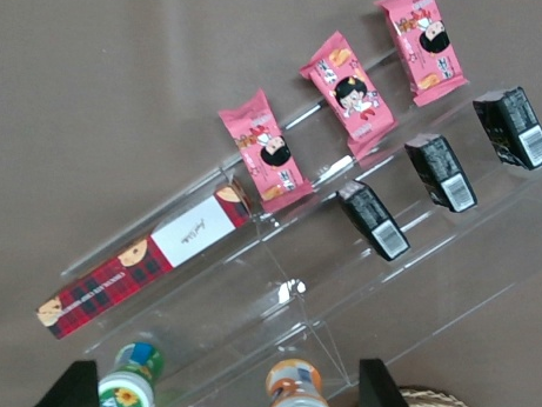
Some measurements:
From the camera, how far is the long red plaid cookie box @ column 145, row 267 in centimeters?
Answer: It's roughly 44.4 cm from the lens.
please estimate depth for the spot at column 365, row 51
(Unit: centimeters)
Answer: I'd estimate 52.9 cm.
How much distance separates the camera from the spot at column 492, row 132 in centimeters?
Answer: Its depth is about 44.3 cm.
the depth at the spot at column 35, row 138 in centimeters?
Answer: Close to 53.2 cm.
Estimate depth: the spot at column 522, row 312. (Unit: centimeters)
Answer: Roughly 58.1 cm.
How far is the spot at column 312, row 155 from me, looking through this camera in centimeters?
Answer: Somewhere near 54.4 cm.
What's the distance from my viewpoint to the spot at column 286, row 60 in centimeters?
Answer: Approximately 52.8 cm.
